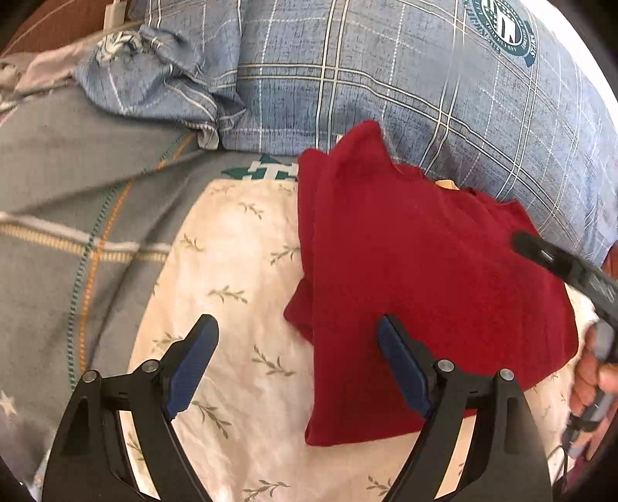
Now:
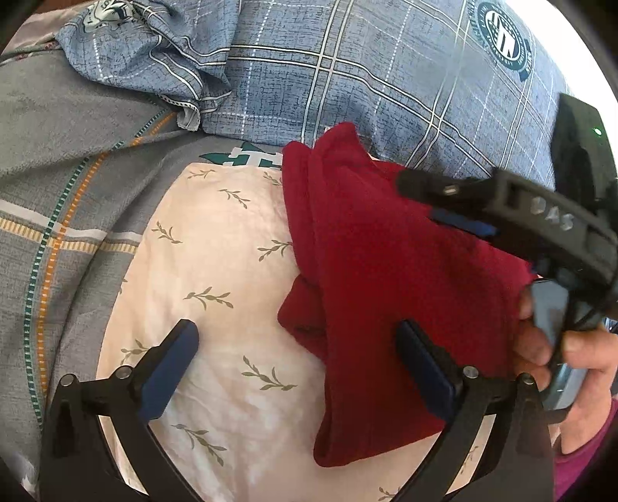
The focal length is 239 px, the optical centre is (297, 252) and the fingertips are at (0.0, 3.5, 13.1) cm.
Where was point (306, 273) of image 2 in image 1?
[308, 275]
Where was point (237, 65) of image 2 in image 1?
[248, 84]
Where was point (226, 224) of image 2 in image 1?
[243, 233]
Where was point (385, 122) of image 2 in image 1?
[394, 125]
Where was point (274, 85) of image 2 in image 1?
[284, 99]
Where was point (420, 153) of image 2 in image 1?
[431, 152]
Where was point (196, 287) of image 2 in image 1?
[216, 287]
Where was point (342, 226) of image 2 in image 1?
[342, 232]
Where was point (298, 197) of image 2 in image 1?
[309, 204]
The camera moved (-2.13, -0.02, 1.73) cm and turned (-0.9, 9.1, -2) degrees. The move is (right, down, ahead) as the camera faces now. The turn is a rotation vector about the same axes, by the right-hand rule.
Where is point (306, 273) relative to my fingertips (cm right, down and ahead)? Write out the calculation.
Same point in image 1: (308, 275)
Lens distortion: small
Corrected for the turn = (308, 275) rotated by (0.9, -9.1, 2) degrees = (269, 271)
Disparity in x = 269 − 306 = -37 px
Pixels from centre = 269 − 297 = -28 px
Depth = (focal length × move right − pixels from centre × move ahead) ÷ disparity = (239 × (-2.13) − (-28) × 1.73) ÷ (-37) = (-509.07 − (-48.44)) ÷ (-37) = -460.63 ÷ (-37) = 12.4 cm
Right of the camera = (x − centre x) × depth ÷ focal length = (306 − 297) × 12.4 ÷ 239 = 0.5 cm
Down from the camera = (y − centre y) × depth ÷ focal length = (273 − 252) × 12.4 ÷ 239 = 1.1 cm
From the fingertips = (right, down, depth) − fingertips = (0.5, 1.1, 12.4) − (0.0, 3.5, 13.1) = (0.5, -2.4, -0.7) cm
Between the fingers? no
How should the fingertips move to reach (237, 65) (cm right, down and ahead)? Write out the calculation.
Same point in image 1: (248, 84)
Lens distortion: too large to triangulate
Depth by eye ≈ 19.9 cm
Right of the camera ≈ -6.7 cm
Down from the camera ≈ -20.8 cm
From the fingertips = (right, down, depth) − fingertips = (-6.7, -20.8, 19.9) − (0.0, 3.5, 13.1) = (-6.7, -24.3, 6.8) cm
Between the fingers? no
